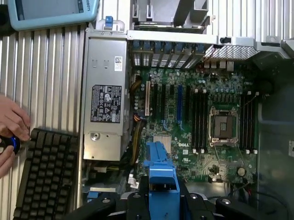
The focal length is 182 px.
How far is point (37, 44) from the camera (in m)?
0.477
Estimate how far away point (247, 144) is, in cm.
46.1
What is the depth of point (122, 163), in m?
0.385
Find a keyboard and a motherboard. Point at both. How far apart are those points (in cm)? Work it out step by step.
Keyboard: pixel (46, 174), depth ≈ 43.9 cm
Motherboard: pixel (202, 115), depth ≈ 46.1 cm
Offset in the image plane ≈ 41.5 cm
Depth offset = 46.1 − 43.9 = 2.2 cm
Total distance = √(offset in the image plane² + depth offset²) = √(41.5² + 2.2²) = 41.6 cm
